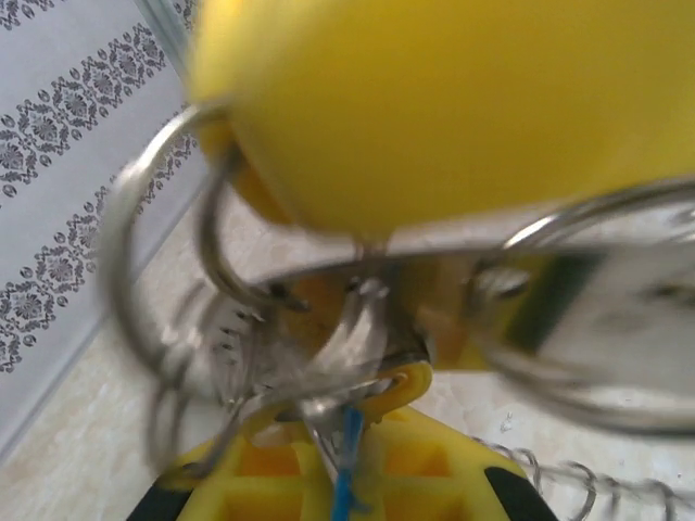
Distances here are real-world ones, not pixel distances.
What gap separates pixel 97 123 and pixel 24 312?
0.901 feet

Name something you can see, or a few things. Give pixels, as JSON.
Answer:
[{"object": "keyring", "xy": [128, 226]}, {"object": "blue key", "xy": [348, 461]}]

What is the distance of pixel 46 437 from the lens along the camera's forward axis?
1.461 ft

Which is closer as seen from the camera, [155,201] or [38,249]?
[38,249]

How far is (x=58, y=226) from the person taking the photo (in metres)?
0.542

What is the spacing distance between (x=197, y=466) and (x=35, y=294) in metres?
0.570

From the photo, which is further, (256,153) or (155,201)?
(155,201)

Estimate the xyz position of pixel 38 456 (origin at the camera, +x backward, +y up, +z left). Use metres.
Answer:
(-0.431, -0.196, 0.308)

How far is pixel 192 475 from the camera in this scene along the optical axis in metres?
0.061

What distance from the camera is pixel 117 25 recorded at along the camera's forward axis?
0.631 metres

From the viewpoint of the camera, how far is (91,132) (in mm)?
588

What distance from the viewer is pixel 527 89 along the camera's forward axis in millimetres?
28

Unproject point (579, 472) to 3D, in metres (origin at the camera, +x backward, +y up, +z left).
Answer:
(-0.270, -0.133, -0.153)

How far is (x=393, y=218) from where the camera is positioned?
3.3 cm

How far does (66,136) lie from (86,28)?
161 mm

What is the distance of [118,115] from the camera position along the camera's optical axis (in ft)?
2.060

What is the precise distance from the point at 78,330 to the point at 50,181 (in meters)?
0.194

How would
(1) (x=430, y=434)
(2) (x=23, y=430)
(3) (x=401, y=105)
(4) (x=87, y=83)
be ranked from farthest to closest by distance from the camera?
1. (4) (x=87, y=83)
2. (2) (x=23, y=430)
3. (1) (x=430, y=434)
4. (3) (x=401, y=105)
